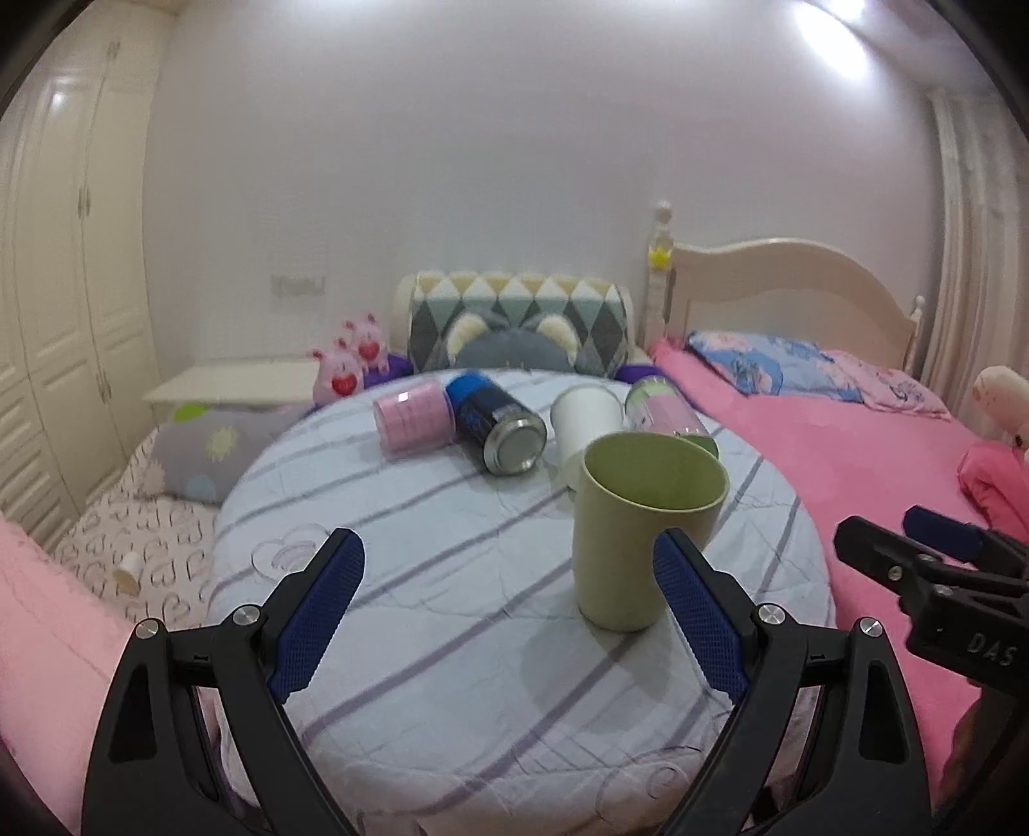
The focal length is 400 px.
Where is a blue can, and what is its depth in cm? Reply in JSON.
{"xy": [509, 433], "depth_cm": 33.5}
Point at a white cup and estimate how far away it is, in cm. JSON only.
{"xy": [587, 413], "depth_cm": 34.4}
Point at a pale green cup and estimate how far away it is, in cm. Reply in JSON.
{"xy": [644, 483], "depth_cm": 22.5}
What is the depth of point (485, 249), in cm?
124.0
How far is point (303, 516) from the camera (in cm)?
28.0
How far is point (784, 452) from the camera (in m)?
0.69
